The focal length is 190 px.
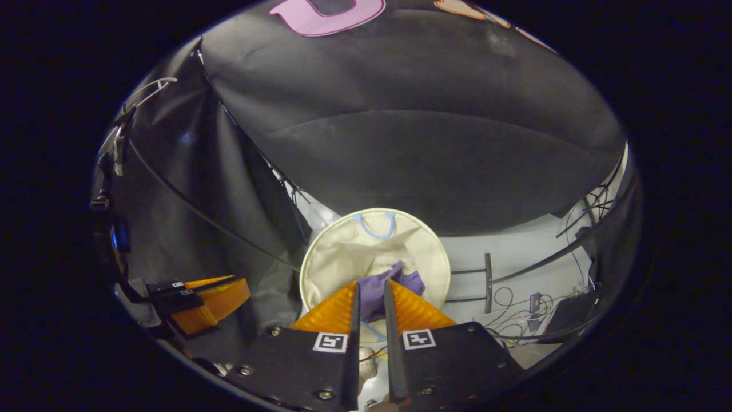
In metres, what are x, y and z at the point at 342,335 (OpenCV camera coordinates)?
(-0.012, 0.068, 0.069)

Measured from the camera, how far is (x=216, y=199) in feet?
1.387

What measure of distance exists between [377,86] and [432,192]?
0.386 m

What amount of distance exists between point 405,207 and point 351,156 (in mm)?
278

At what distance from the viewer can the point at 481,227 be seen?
2.184ft

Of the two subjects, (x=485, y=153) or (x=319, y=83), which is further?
(x=485, y=153)

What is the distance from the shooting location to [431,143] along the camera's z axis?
0.416 m

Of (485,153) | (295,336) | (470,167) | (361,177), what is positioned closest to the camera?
(295,336)

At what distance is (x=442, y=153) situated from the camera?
429 mm

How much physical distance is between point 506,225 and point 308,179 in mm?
824

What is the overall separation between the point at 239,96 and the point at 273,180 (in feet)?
1.220

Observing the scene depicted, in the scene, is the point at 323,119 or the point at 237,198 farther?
the point at 237,198

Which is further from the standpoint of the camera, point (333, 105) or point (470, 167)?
point (470, 167)

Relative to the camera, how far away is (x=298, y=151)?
49.1 cm

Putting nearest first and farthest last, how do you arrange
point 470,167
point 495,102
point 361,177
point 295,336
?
point 295,336, point 495,102, point 470,167, point 361,177

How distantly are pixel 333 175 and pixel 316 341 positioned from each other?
0.534 m

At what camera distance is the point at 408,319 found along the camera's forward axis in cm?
8.8

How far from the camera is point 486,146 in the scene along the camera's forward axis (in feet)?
1.218

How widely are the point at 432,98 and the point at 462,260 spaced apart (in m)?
0.780

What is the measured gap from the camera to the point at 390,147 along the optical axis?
0.451m

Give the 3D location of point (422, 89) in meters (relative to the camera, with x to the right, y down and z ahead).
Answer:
(0.120, -0.298, 0.303)

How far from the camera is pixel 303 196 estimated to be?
0.631 m

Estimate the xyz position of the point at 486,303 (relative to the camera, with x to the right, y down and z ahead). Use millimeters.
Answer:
(534, 472, 590)
